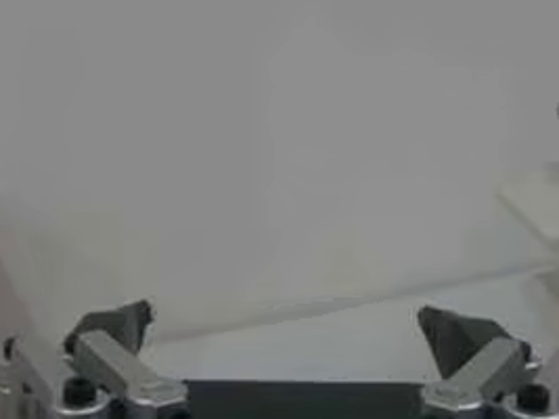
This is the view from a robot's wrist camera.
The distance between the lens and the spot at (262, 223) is 67.2 cm.
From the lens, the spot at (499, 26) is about 60.8 cm away.
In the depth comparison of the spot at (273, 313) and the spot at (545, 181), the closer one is the spot at (545, 181).
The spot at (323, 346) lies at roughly 62.7 cm from the camera.
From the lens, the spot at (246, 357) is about 64.3 cm away.
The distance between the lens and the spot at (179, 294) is 69.7 cm.
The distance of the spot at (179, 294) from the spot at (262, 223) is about 11.4 cm.
